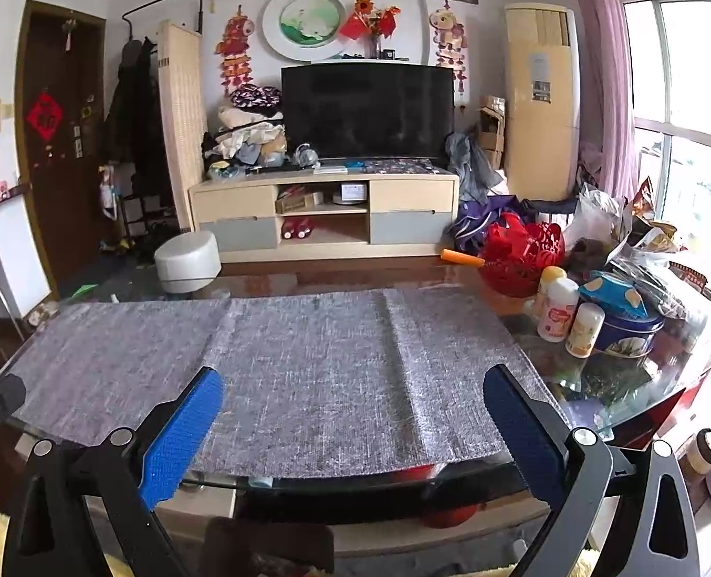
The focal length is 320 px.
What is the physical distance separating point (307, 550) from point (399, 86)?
2.17m

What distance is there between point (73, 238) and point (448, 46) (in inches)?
116.88

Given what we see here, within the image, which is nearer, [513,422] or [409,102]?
[513,422]

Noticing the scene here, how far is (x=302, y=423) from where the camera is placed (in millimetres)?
372

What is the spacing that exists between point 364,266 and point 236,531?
146.3 centimetres

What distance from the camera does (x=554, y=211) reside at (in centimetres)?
152.2

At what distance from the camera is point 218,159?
5.682 feet

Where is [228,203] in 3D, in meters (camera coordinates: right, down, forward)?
(-0.689, -0.459, 1.623)

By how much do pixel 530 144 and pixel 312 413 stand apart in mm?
1952

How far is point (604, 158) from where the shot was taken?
4.241 feet

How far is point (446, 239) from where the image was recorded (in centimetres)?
177.0

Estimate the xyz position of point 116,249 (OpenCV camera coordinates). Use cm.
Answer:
(-179.6, -28.4, 193.5)

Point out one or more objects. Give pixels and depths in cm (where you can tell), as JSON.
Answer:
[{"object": "red basket", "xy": [519, 255], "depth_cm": 58.6}, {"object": "blue tin", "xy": [624, 324], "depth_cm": 40.2}, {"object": "TV cabinet", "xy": [325, 213]}, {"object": "white stool", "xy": [188, 260], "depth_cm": 132.4}]

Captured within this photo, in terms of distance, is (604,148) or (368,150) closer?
(604,148)

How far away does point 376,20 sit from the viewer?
154.2cm

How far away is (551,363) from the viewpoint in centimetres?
44.0

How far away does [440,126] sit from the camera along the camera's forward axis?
1.84 m

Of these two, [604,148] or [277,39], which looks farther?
[277,39]
